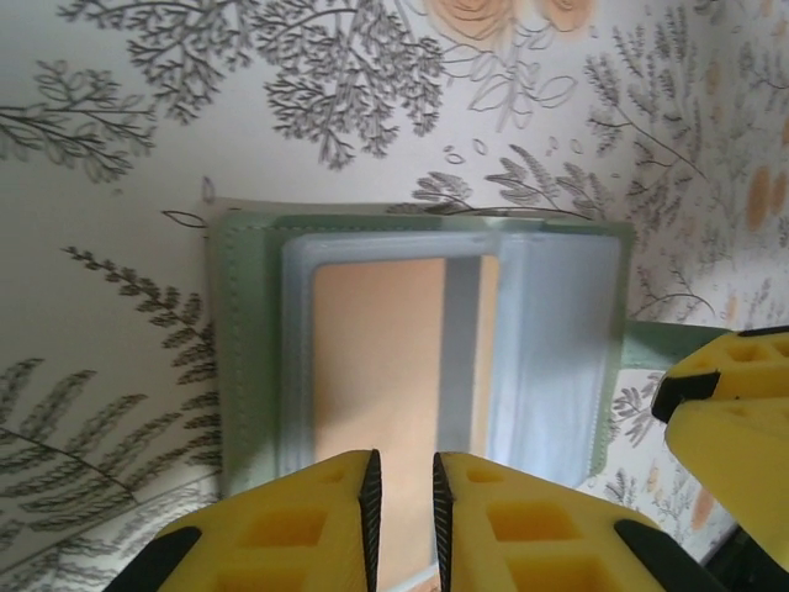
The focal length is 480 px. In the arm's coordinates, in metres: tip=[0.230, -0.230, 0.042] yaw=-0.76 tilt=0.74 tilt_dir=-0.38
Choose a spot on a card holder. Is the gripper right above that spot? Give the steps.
Card holder: pixel (248, 371)
Going straight down, the gripper lands at: (344, 432)
Offset right in the picture ≈ -0.019 m
Offset up in the picture ≈ 0.017 m
Picture right, in the arm's axes = (cos(yaw), sin(yaw)) = (cos(-0.76), sin(-0.76)) = (0.725, -0.689)
Picture up, in the arm's axes = (-sin(yaw), cos(yaw)) = (0.689, 0.725)
Move = offset right × picture right + offset up × picture up = -0.019 × (0.725, -0.689) + 0.017 × (0.689, 0.725) = (-0.002, 0.025) m
Goal = tip + move = (0.230, -0.230) + (-0.002, 0.025) = (0.228, -0.205) m
Length of the move = √((-0.002)² + 0.025²) = 0.025 m
Lined up (within 0.02 m)? 0.025 ≥ 0.02, so no
